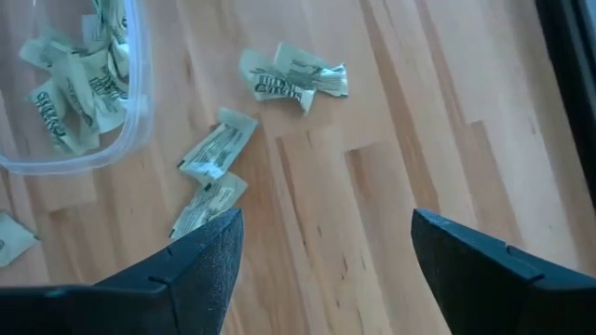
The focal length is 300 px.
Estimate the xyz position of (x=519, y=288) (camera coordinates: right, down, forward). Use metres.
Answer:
(0.044, 0.024, 0.060)

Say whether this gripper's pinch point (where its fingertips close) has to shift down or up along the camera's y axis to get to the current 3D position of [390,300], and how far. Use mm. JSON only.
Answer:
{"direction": "down", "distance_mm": 79}

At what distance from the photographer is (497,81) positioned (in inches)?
9.32

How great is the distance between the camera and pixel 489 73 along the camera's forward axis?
0.236 m

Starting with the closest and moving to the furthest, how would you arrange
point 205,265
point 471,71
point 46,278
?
point 205,265 → point 46,278 → point 471,71

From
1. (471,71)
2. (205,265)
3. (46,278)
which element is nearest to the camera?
(205,265)

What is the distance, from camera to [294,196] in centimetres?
22.1

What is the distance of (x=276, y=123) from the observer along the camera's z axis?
0.222 meters

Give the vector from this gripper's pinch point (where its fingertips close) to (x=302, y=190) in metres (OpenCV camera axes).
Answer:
(-0.010, -0.003, 0.112)

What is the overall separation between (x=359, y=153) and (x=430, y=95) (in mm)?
72

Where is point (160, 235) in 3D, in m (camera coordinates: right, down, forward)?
(-0.100, 0.048, 0.212)

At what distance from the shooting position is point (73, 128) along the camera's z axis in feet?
0.688

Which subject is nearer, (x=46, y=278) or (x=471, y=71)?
(x=46, y=278)

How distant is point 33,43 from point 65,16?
29 millimetres

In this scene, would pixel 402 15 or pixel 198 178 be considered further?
pixel 402 15

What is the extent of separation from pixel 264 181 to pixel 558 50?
0.253m

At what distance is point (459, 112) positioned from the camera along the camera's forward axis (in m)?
0.233

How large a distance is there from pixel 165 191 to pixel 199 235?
0.149 metres

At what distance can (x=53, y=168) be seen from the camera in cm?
20.9

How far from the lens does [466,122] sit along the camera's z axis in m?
0.233

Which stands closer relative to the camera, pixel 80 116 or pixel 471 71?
pixel 80 116

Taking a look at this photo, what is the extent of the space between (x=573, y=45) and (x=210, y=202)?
29.5 cm

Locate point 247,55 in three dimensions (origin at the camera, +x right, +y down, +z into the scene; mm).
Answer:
(-37, -77, 204)

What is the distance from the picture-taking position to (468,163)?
23.2 cm

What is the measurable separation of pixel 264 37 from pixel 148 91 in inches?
3.68

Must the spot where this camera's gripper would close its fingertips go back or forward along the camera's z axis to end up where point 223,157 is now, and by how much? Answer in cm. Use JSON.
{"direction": "forward", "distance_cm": 10.1}

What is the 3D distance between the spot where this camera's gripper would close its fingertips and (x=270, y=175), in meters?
0.117
